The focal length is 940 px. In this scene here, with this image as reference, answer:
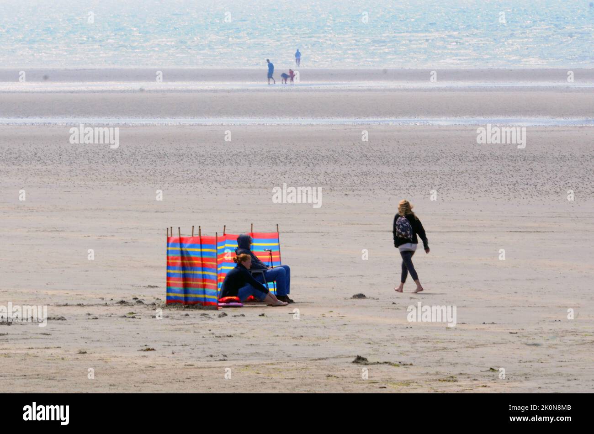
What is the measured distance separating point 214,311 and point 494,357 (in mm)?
3636

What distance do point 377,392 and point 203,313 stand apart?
3.86m

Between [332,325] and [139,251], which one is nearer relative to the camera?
[332,325]

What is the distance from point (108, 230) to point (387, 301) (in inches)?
284

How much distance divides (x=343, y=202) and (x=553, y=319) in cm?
1013

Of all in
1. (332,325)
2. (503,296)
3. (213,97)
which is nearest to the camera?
(332,325)

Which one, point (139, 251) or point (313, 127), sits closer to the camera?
point (139, 251)

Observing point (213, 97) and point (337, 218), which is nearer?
point (337, 218)

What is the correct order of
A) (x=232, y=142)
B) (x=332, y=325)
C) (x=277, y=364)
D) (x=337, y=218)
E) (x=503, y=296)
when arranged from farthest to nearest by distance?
(x=232, y=142) > (x=337, y=218) > (x=503, y=296) > (x=332, y=325) > (x=277, y=364)

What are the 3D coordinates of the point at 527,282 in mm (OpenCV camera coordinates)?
(3272, 929, 13336)

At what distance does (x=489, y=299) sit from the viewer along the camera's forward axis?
12062 millimetres

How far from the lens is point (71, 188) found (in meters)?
21.9

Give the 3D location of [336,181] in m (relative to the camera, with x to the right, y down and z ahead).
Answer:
(0.94, -0.87, 22.70)

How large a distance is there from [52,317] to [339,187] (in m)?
12.4

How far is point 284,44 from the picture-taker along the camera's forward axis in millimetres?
78938

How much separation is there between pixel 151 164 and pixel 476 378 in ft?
57.5

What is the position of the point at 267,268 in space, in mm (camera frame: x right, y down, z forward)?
(-381, 660, 11984)

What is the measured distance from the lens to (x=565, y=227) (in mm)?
18031

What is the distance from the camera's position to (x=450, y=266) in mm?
14711

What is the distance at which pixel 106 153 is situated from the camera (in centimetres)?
2567

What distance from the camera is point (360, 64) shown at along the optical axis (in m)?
65.6

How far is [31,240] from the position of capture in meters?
16.4

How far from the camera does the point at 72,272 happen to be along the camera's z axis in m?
13.8
